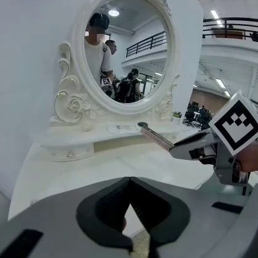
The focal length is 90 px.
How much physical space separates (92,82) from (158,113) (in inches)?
16.86

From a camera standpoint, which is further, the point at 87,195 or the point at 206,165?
the point at 206,165

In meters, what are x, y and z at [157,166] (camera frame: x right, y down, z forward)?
(0.121, 0.160, 0.366)

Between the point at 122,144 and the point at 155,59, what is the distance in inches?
184.13

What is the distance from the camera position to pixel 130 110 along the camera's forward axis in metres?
0.462

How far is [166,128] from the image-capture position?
1.751 ft

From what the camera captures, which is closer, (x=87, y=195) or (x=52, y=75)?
(x=87, y=195)

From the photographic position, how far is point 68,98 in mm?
319

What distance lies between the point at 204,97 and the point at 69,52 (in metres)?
5.761

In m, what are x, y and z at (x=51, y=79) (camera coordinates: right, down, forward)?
(-0.312, -0.203, 0.284)

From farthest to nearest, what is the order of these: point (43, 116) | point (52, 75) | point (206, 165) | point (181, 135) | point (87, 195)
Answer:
point (181, 135), point (206, 165), point (43, 116), point (52, 75), point (87, 195)

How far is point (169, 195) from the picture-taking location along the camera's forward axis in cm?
6.3

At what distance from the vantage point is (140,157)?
0.409 m

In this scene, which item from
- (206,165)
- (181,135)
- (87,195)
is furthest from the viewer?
(181,135)

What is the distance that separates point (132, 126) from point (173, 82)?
38.5 centimetres

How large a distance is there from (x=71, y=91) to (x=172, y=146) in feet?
1.299

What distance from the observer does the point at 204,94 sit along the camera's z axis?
3.980 meters

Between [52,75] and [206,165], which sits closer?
[52,75]

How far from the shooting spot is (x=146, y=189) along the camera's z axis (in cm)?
7.5

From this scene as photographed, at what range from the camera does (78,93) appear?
1.094ft

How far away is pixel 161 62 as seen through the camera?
12.379ft

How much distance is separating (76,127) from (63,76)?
0.683ft

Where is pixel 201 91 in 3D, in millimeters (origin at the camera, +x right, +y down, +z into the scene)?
(3852, -2019, 4058)
